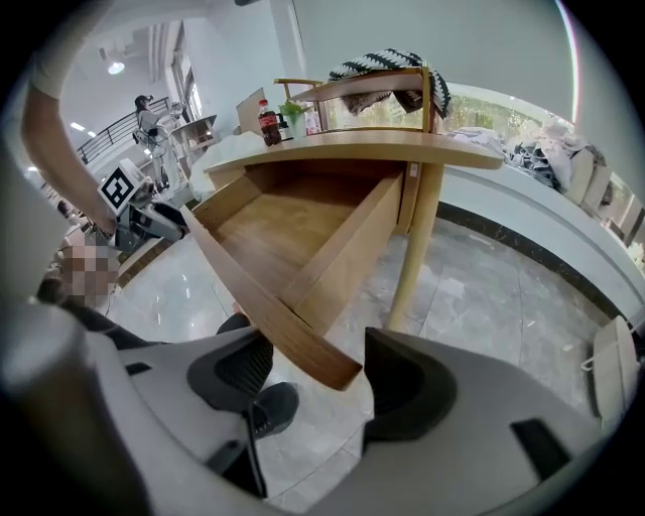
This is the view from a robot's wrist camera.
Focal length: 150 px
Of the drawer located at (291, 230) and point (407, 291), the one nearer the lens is the drawer located at (291, 230).
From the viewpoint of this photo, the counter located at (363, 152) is thirteen centimetres away.
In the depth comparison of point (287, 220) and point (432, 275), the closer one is point (287, 220).
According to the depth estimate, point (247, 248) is eighteen centimetres from the camera.
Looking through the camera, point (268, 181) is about thirty-seven centimetres away.
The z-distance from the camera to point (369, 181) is twenty-eight centimetres.
